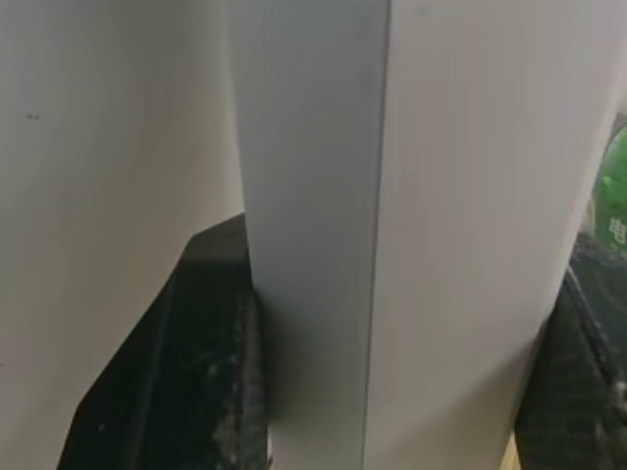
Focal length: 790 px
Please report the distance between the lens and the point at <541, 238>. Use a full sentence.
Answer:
The point at <541, 238> is at a depth of 65 mm.
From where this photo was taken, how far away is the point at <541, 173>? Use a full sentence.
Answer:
The camera sees the point at <541, 173> at a depth of 61 mm.
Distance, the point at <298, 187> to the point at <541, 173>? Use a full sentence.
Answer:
A straight line from the point at <298, 187> to the point at <541, 173> would be 19 mm long.
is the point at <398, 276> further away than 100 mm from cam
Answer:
No.
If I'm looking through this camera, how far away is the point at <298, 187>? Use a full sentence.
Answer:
The distance between the lens and the point at <298, 187> is 63 mm.
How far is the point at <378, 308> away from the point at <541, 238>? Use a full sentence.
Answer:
The Euclidean distance from the point at <378, 308> to the point at <541, 238> measures 15 mm.
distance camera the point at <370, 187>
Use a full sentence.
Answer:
The photo places the point at <370, 187> at a depth of 62 mm.
